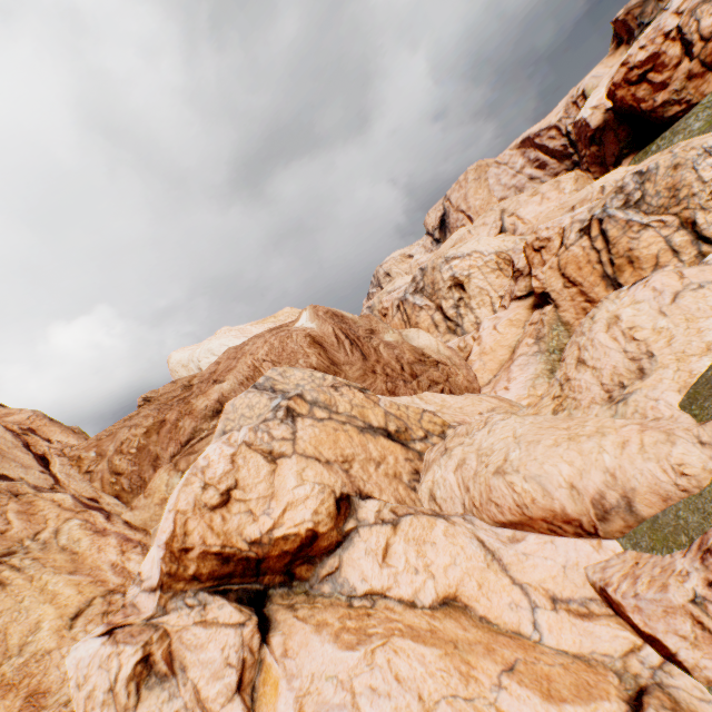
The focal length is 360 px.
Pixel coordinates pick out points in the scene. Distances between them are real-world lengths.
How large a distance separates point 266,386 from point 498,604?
997cm

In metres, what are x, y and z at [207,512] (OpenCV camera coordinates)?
(-3.68, 3.87, 8.81)

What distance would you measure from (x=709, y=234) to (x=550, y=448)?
19.0 metres

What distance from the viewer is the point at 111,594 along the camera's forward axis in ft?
30.8

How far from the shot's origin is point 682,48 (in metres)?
44.5

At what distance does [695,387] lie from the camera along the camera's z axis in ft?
24.3

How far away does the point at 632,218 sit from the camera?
2105 cm

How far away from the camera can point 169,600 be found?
8.31m

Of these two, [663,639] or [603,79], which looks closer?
[663,639]

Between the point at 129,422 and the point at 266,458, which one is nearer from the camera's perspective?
the point at 266,458

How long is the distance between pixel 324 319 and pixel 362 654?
15.7 m

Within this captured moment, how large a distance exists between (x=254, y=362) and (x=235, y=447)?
7136mm

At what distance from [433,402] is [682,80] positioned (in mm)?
58270

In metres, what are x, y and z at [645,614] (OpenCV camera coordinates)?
(4.71, 4.21, 5.79)

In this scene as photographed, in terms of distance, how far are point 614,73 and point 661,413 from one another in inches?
2660

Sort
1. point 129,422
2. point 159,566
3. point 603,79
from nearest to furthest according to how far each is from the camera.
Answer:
point 159,566, point 129,422, point 603,79

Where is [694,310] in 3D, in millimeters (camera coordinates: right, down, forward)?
(8103, -1078, 8516)

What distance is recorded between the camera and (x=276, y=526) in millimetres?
8766

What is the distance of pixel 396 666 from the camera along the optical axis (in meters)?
6.11

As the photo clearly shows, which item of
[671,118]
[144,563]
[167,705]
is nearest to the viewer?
[167,705]

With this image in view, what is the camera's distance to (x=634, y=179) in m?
22.1

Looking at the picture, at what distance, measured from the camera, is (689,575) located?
5.57 metres
